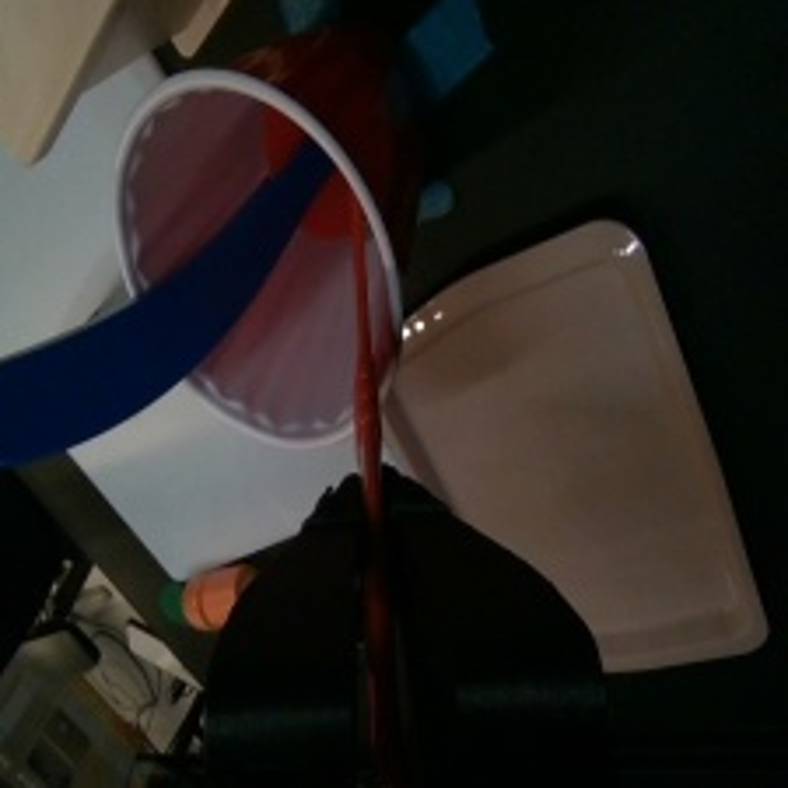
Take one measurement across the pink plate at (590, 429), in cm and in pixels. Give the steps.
Real size ~ 22.6 cm
Opposite edges: (493, 268), (635, 671)
Apparent size = sqrt((635 - 493)**2 + (671 - 268)**2) = 427 px
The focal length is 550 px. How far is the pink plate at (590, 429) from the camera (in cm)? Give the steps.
Depth = focal length * real size / apparent size = 550 * 22.6 / 427 = 29.1 cm
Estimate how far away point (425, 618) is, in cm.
8.2
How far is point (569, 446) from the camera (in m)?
0.291
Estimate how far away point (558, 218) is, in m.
0.238
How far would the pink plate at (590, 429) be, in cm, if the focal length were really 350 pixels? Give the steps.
Depth = focal length * real size / apparent size = 350 * 22.6 / 427 = 18.5 cm
